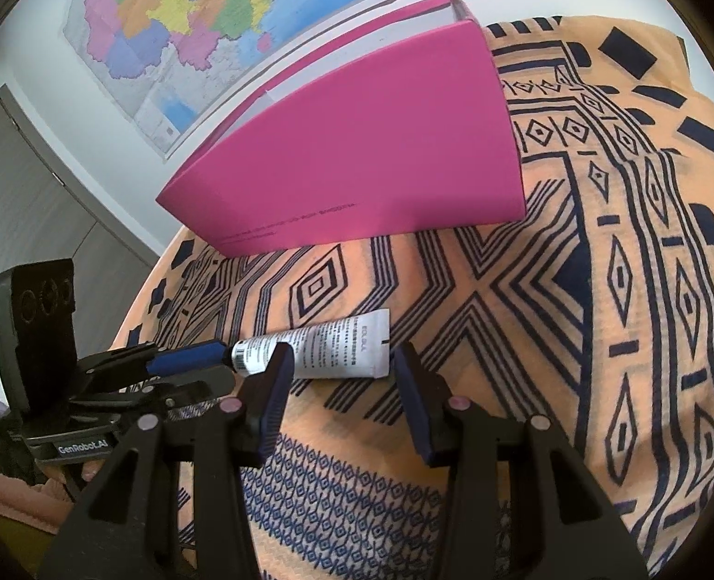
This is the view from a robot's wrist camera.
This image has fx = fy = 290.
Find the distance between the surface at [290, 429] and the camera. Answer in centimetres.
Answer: 13.4cm
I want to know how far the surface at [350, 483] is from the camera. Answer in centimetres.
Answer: 10.2cm
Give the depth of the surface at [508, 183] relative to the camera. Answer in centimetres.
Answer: 11.4cm
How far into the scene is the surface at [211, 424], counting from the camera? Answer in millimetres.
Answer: 66mm
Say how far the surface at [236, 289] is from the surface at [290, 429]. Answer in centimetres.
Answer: 15.0cm
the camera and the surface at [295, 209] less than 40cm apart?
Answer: yes
